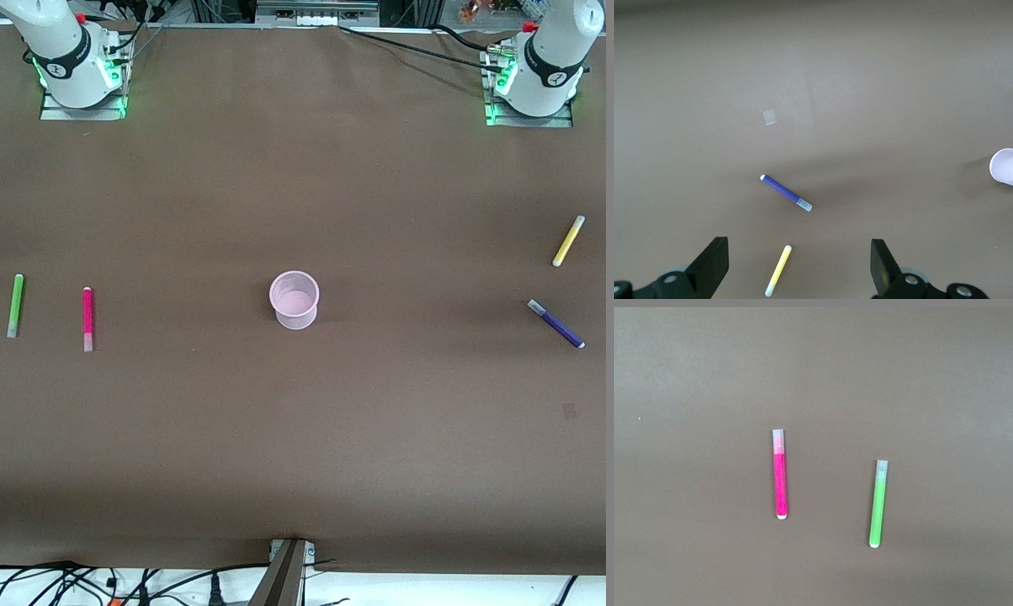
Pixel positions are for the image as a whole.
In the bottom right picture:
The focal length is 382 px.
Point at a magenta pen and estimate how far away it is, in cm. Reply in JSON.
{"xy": [779, 473], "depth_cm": 55.6}
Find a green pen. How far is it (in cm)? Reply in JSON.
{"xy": [875, 504], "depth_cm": 56.2}
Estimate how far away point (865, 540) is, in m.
0.579
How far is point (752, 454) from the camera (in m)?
0.560
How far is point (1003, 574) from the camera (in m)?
0.584
